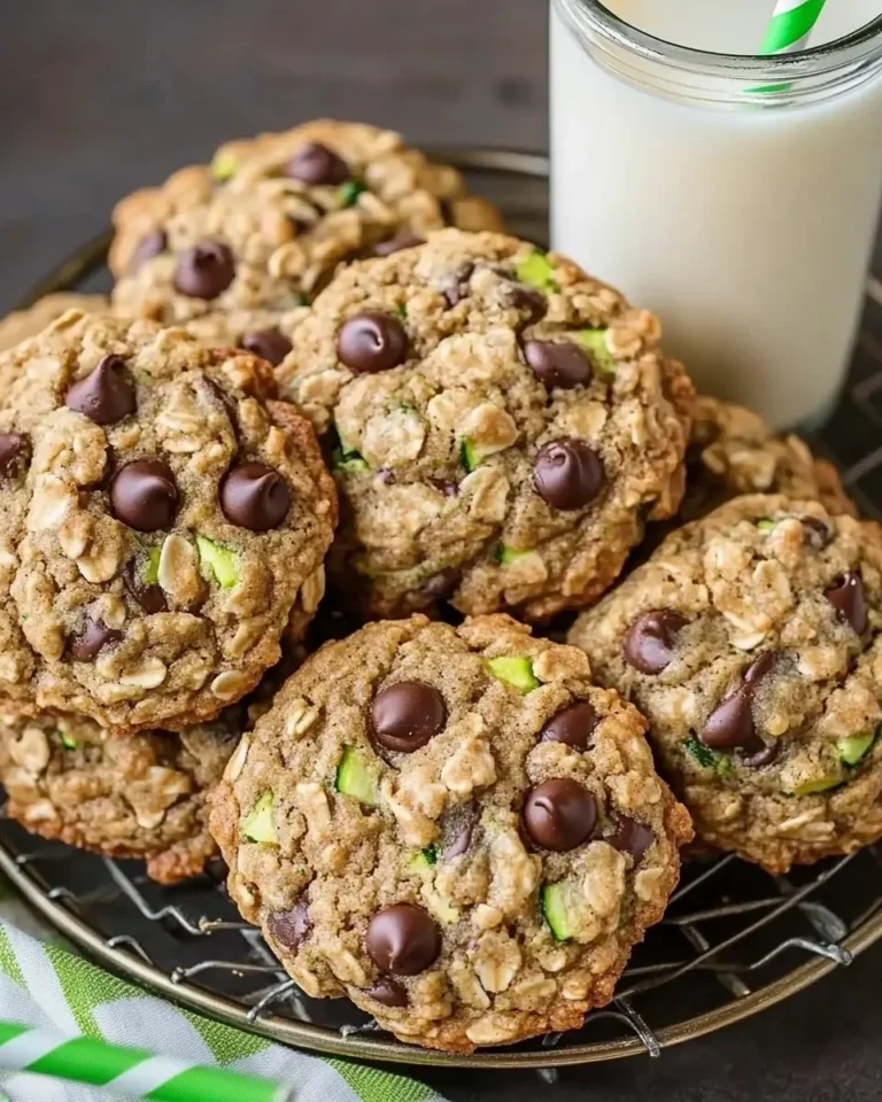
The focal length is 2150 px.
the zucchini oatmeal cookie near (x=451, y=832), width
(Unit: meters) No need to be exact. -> Roughly 0.07 m.
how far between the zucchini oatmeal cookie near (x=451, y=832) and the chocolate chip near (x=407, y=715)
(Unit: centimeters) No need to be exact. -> Roughly 2 cm.
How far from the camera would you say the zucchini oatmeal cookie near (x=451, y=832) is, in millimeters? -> Roughly 330 mm.
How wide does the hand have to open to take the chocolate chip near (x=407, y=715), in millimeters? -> Roughly 12 mm.
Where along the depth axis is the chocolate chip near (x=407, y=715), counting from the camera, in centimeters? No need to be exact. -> Roughly 33 cm.
